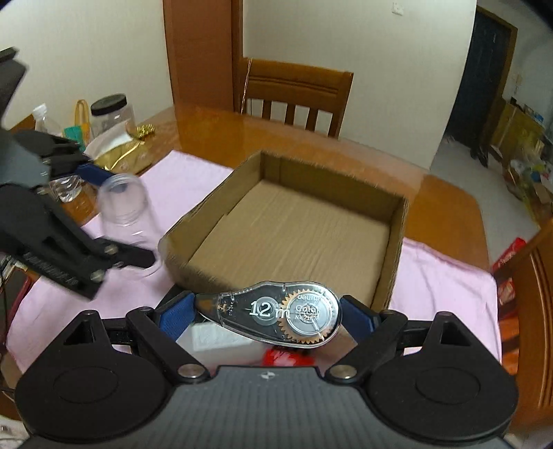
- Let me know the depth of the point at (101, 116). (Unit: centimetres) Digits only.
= 43.7
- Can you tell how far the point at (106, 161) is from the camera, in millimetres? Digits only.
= 422
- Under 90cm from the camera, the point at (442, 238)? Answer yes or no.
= Yes
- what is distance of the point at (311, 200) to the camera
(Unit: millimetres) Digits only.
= 421
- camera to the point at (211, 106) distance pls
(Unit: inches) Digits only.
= 74.3
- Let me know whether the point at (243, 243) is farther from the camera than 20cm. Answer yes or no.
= Yes
